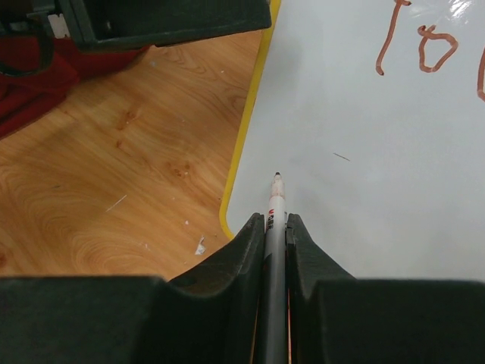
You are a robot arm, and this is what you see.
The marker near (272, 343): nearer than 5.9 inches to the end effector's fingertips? Yes
